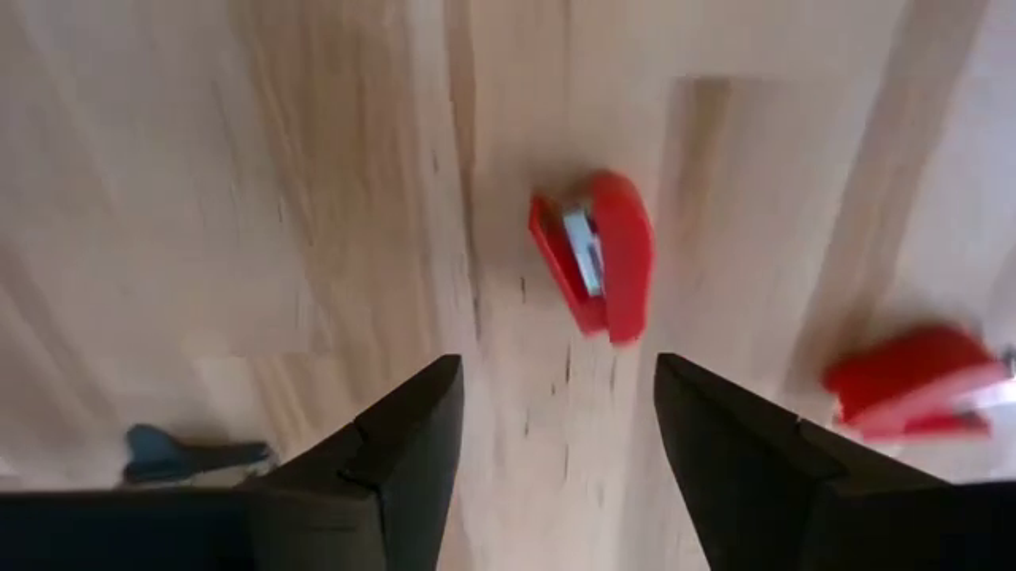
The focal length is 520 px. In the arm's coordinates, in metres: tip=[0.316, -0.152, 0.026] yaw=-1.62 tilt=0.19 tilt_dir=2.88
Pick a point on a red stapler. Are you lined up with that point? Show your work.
Red stapler: pixel (596, 252)
Spot straight below the gripper: (562, 316)
Gap right in the image ≈ 0.007 m
Gap up in the image ≈ 0.018 m
Image right, in the arm's axes = (cos(yaw), sin(yaw)) = (cos(-1.62), sin(-1.62)) = (-0.049, -0.999)
Image up, in the arm's axes = (-sin(yaw), cos(yaw)) = (0.999, -0.049)
Move = gap right * image right + gap up * image up = 0.007 * (-0.049, -0.999) + 0.018 * (0.999, -0.049) = (0.018, -0.008) m
New position = tip + move = (0.316, -0.152) + (0.018, -0.008) = (0.334, -0.160) m
Length of the move = sqrt(0.018^2 + (-0.008)^2) = 0.01970 m
Lined up (within 0.02 m)? 0.01970 < 0.02, so yes
